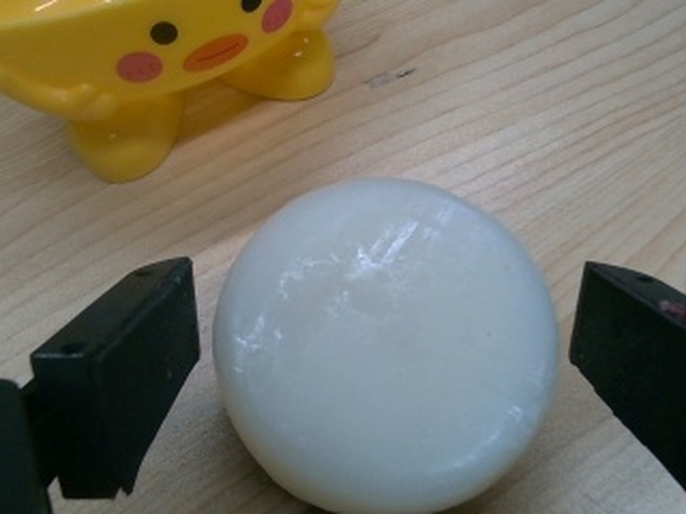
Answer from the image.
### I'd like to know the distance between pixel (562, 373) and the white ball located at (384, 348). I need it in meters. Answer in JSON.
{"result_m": 0.060}

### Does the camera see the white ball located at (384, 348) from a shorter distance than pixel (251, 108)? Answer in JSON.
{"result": true}

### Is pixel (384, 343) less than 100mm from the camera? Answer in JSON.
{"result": true}

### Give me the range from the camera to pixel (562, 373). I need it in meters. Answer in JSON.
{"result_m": 0.116}

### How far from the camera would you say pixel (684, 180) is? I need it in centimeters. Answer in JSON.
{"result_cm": 14.1}

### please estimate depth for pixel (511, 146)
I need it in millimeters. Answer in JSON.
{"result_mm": 147}

